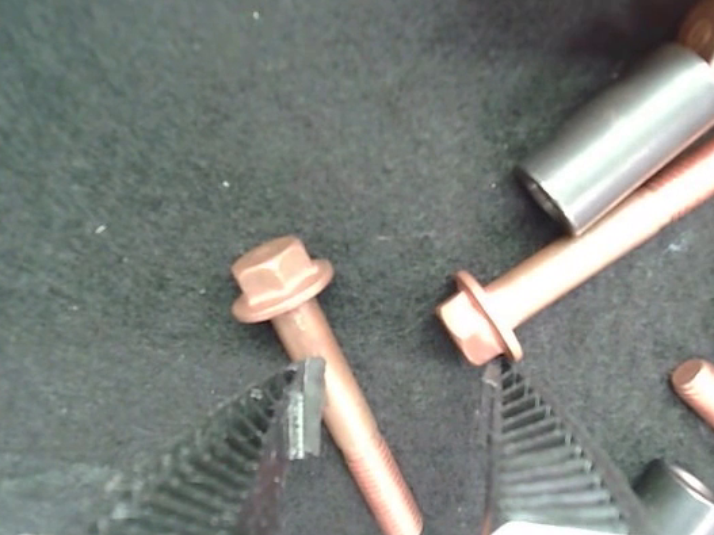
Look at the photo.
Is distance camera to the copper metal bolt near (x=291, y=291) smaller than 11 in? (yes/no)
yes

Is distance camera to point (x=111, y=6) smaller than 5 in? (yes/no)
yes

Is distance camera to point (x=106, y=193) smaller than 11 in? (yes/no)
yes

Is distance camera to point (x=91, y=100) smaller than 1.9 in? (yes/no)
no

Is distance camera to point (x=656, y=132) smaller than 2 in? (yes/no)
no

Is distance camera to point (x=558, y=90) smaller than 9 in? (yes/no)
yes

